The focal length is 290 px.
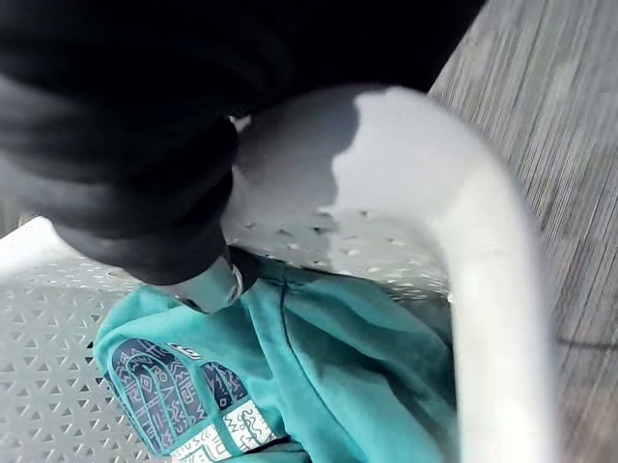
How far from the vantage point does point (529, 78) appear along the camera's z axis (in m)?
0.684

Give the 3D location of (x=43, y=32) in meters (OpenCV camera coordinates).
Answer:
(-0.026, -0.021, 0.029)

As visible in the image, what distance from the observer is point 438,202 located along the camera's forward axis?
6.2cm

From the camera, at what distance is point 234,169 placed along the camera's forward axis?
65 mm

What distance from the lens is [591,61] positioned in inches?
23.11

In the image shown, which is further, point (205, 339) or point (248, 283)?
point (205, 339)

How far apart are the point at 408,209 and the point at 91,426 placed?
0.265 meters

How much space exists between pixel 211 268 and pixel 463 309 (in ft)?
0.193

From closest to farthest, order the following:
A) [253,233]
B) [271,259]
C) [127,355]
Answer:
[253,233]
[271,259]
[127,355]

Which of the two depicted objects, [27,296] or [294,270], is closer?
[294,270]

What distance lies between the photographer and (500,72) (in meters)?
0.741

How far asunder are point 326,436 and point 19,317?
20.3 centimetres

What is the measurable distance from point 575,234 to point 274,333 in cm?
71.1

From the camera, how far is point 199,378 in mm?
163

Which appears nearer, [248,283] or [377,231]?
[377,231]

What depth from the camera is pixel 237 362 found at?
0.141 meters

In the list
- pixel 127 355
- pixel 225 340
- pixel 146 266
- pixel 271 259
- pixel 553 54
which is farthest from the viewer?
pixel 553 54

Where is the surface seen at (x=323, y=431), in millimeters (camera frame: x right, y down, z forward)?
(8, 73, 114)

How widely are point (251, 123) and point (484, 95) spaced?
37.09 inches

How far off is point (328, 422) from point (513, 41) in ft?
3.237

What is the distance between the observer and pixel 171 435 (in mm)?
178

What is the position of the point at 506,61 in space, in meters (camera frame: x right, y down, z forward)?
(0.518, -0.462, 0.734)

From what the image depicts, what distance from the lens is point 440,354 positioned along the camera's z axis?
0.388 ft
